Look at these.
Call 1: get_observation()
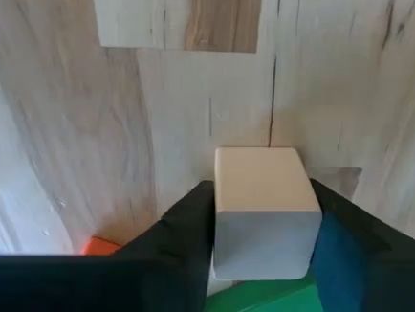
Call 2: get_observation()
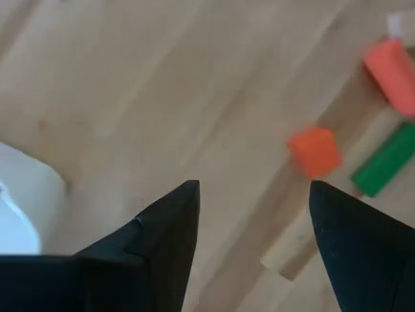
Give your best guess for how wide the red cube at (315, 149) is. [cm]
3.7 centimetres
